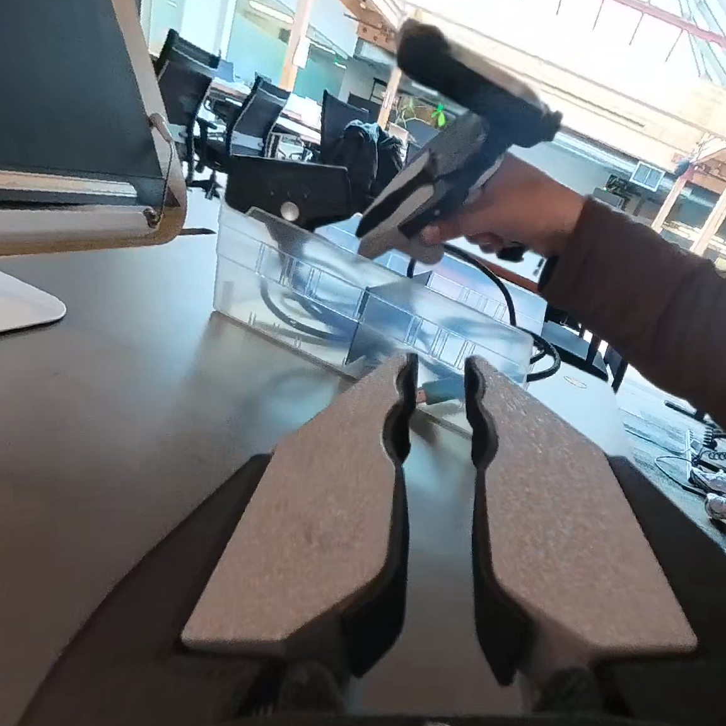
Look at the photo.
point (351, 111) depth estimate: 2247 mm
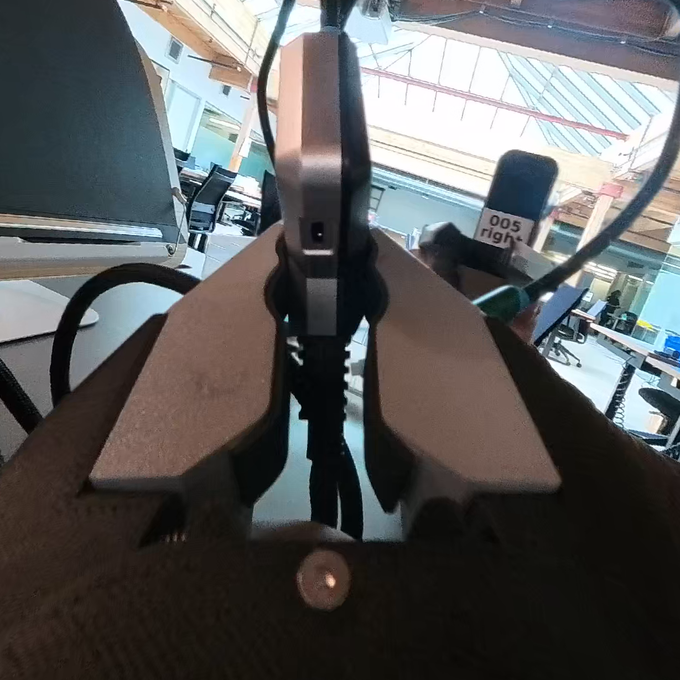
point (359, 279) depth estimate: 111 mm
